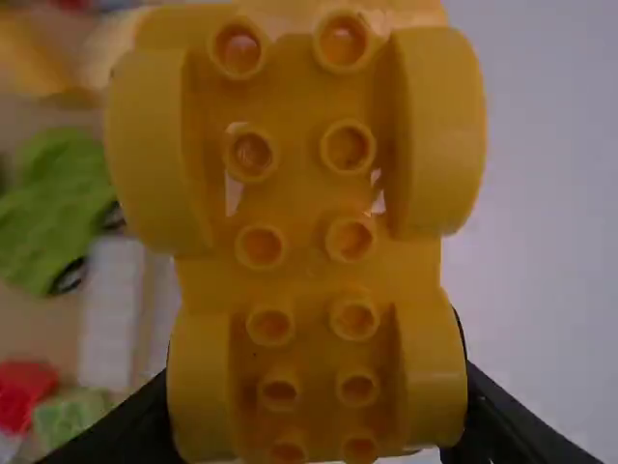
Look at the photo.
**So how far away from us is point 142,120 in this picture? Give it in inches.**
Close to 2in.

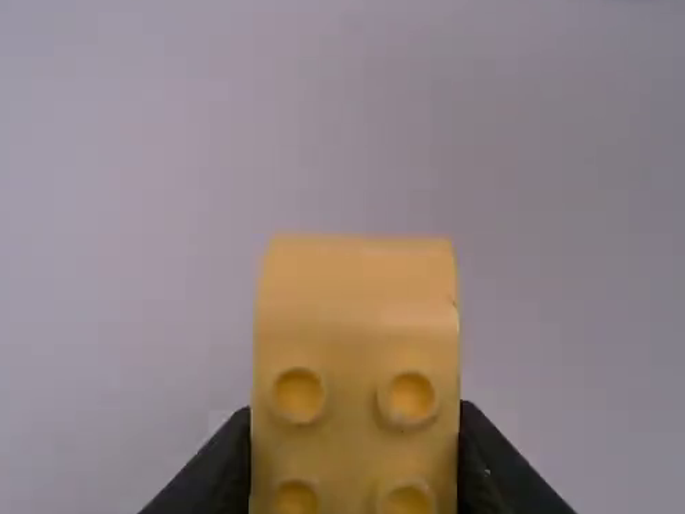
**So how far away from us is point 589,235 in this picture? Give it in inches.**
Close to 10in.

